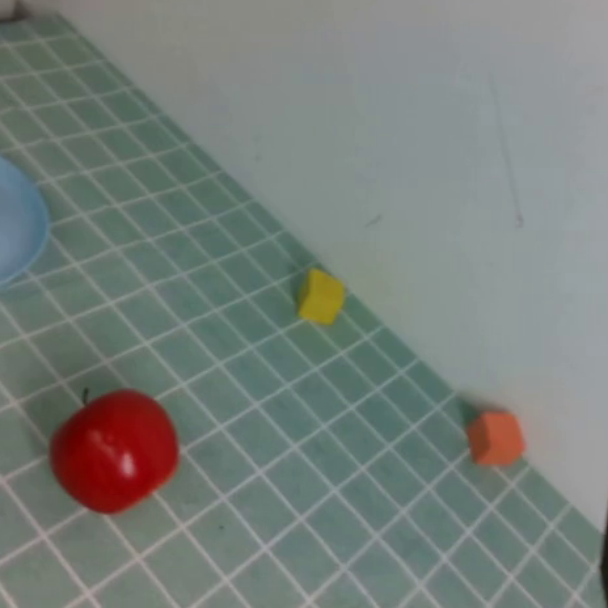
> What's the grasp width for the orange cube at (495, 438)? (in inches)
1.9 inches
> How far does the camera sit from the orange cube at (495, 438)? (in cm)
71.5 centimeters
